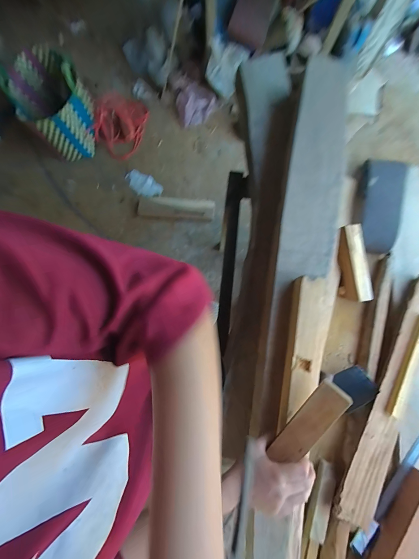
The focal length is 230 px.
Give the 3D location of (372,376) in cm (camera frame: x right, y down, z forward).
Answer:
(39.6, 23.7, 55.0)

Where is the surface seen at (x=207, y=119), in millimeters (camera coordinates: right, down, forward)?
(-12, -1086, 1530)

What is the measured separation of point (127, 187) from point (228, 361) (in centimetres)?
128.1

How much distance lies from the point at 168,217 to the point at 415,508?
1430 millimetres

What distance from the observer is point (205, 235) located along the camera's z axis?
1379 millimetres

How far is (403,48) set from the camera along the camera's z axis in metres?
1.623

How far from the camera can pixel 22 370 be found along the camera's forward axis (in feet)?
0.471

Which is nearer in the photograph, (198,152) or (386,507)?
(386,507)

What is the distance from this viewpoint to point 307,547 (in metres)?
0.515

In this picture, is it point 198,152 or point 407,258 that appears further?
point 198,152

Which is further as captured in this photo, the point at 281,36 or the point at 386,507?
the point at 281,36

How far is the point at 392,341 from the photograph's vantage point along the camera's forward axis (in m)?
0.560

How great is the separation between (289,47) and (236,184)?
1388 millimetres

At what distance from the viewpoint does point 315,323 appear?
412mm

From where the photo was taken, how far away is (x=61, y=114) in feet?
4.308

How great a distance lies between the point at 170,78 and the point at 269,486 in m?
2.091

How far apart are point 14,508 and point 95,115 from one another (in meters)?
1.800

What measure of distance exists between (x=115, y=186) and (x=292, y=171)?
1267 mm

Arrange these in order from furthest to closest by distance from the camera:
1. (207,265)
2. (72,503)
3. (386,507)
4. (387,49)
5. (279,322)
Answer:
(387,49) > (207,265) > (386,507) > (279,322) > (72,503)

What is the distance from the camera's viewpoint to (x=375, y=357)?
0.564 m

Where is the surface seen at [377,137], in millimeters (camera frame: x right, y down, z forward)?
(521, -439, 699)

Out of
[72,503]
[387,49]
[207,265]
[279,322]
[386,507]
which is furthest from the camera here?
[387,49]

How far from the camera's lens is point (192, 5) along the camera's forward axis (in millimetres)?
1302
